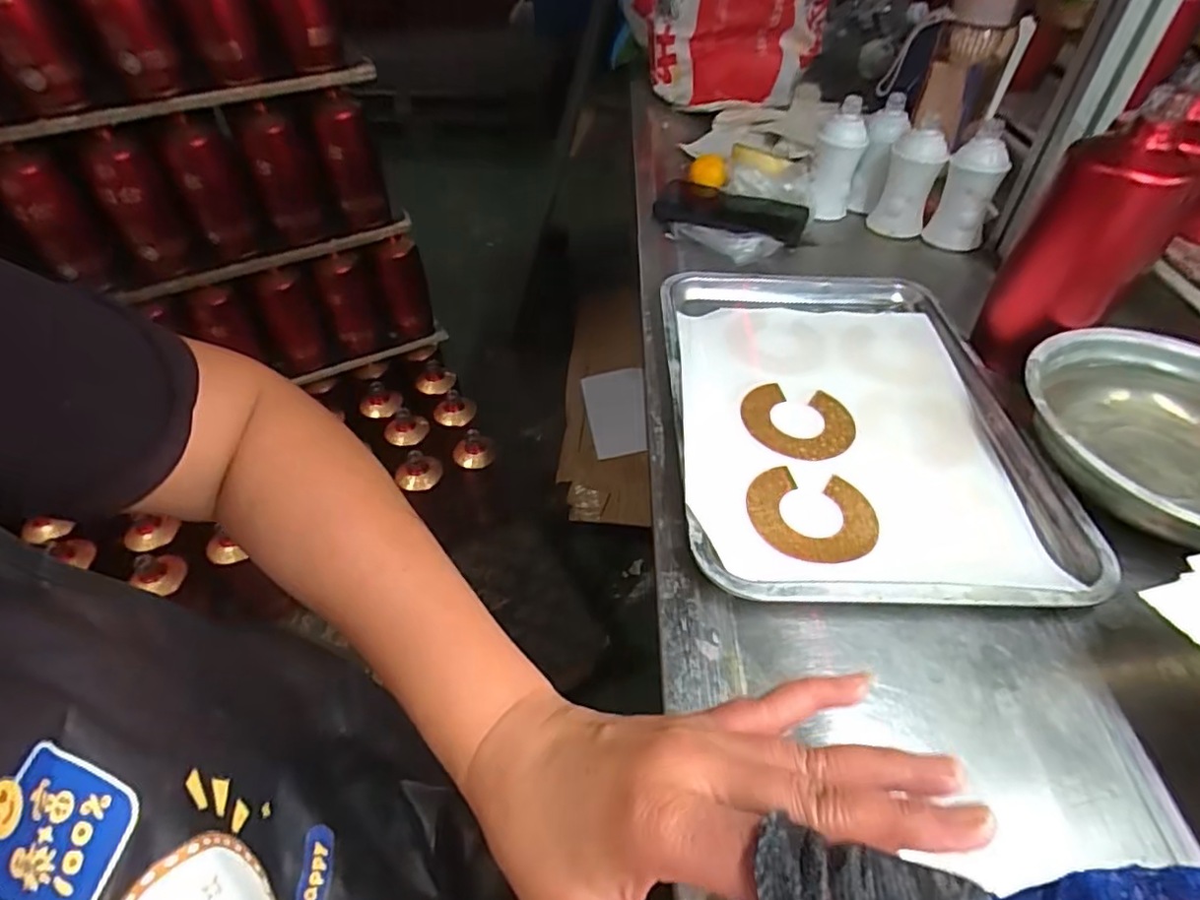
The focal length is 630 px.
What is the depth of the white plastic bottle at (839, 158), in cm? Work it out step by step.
Edge pixels: (856, 94), (818, 220)
True span: about 14.5 cm
Span in the image = sqrt((856 - 818)^2 + (220 - 94)^2) = 132 px
Distance from the camera = focal length * true span / span in the image = 630 * 14.5 / 132 = 69.2 cm
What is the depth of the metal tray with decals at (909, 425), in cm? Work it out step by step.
Edge pixels: (689, 549), (1114, 552)
True span: about 32.5 cm
Span in the image = sqrt((1114 - 689)^2 + (552 - 549)^2) = 425 px
Distance from the camera = focal length * true span / span in the image = 630 * 32.5 / 425 = 48.2 cm
